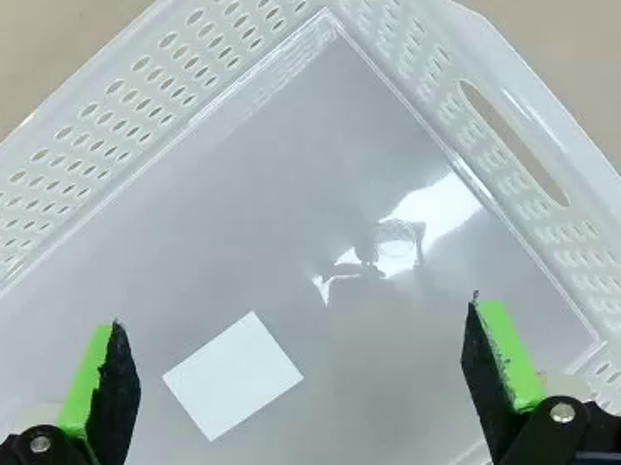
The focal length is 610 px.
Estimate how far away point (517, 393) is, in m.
0.099
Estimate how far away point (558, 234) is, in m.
0.203
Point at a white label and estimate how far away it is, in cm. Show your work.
Location: (232, 376)
Endpoints: (207, 342), (257, 412)
Size in pixels = √((257 - 207)² + (412 - 342)²) = 86 px
Actual size ≈ 3.6 cm
Distance from the camera = focal length × actual size / size in pixels = 610 × 3.6 / 86 = 25.5 cm
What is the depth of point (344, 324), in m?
0.239
